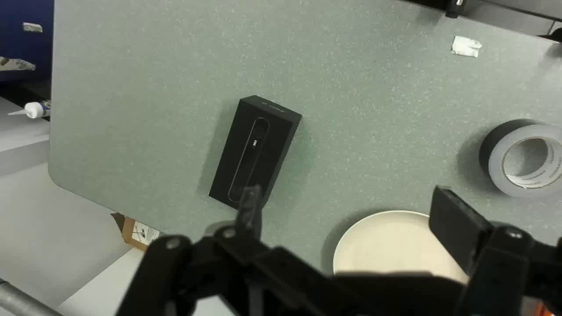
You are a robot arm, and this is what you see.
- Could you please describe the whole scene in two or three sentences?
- A grey speckled tabletop is seen from above, with a dark rectangular box near the middle, a pale round plate at the bottom and rolled tape at the right. Black gripper fingers reach in from the bottom edge, and a small white scrap lies near the top right of the table.
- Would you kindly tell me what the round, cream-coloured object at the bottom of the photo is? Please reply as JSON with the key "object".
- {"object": "plate"}
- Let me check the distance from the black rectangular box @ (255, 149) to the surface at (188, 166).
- Approx. 8.5 inches.
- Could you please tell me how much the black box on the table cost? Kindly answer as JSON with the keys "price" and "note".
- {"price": null, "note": "I'm sorry, but the price can't be told from this photo."}
